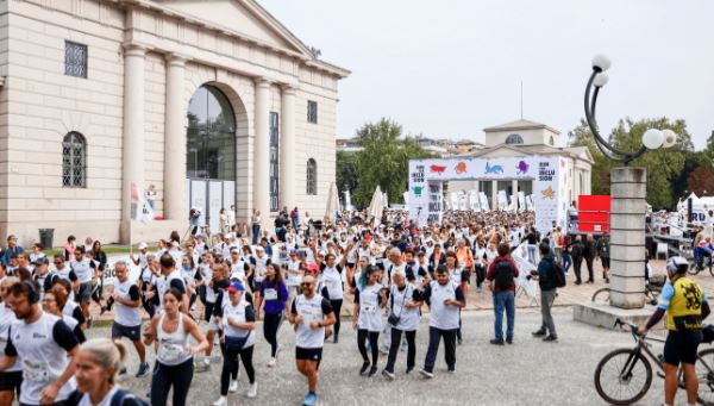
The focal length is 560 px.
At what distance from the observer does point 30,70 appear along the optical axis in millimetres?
20094

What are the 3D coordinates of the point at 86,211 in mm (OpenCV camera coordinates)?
(-10571, 325, 22000)

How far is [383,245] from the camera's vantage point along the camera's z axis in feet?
53.3

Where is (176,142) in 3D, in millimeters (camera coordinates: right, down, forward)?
(-8019, -2700, 25062)

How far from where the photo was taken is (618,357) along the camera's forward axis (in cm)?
737

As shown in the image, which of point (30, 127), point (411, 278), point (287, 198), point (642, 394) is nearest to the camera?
point (642, 394)

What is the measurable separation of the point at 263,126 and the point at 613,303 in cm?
2085

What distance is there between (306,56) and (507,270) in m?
23.6

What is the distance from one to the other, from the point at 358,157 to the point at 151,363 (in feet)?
212

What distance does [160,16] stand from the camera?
942 inches

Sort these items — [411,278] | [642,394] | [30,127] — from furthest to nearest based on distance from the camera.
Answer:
[30,127] → [411,278] → [642,394]

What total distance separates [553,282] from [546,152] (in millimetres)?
66553

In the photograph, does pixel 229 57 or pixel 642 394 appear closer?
pixel 642 394

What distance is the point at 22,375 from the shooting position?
5.57m

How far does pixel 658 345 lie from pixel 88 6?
22032 mm

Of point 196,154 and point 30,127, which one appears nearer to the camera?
point 30,127

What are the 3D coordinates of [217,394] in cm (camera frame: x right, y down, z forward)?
(-189, 259, 762)

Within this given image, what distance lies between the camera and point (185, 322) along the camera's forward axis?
606 cm

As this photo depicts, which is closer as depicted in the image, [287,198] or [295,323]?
[295,323]

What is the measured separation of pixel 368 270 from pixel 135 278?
16.2 ft

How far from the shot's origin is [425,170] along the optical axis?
2858 cm

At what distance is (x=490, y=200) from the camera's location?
78.8 m

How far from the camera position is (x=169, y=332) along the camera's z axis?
6023 mm
